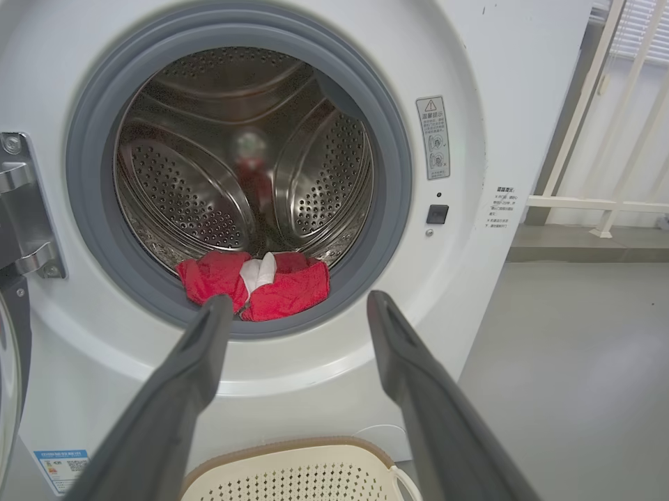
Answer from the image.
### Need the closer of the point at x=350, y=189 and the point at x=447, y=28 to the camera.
The point at x=447, y=28 is in front.

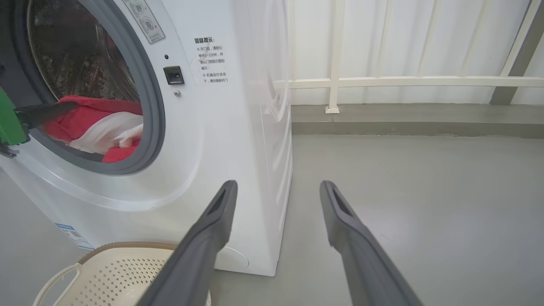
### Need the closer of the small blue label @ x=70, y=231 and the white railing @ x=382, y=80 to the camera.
The small blue label is in front.

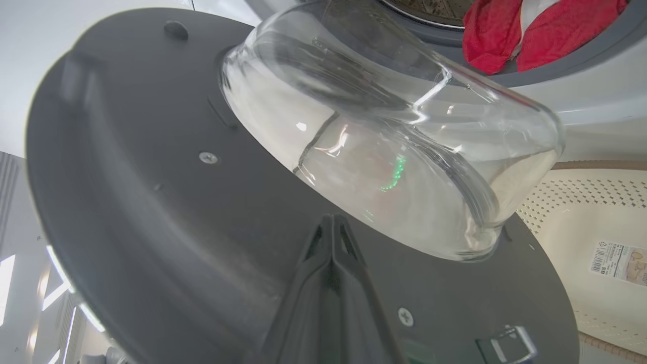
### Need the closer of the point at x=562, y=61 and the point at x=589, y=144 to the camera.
The point at x=562, y=61 is in front.

